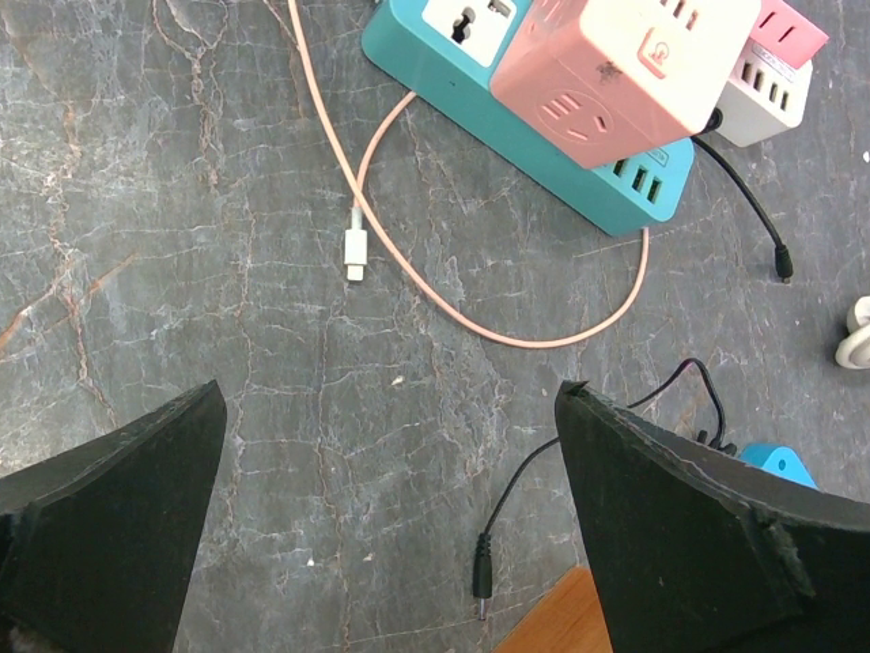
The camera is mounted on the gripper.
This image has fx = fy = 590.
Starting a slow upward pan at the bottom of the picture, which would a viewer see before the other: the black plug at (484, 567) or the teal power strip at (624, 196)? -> the black plug
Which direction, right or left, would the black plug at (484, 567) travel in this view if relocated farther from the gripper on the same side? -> right
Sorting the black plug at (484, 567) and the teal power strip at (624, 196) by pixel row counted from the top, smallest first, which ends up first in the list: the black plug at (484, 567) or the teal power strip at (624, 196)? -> the teal power strip
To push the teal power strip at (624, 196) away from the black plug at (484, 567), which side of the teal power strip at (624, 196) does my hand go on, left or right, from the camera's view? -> left
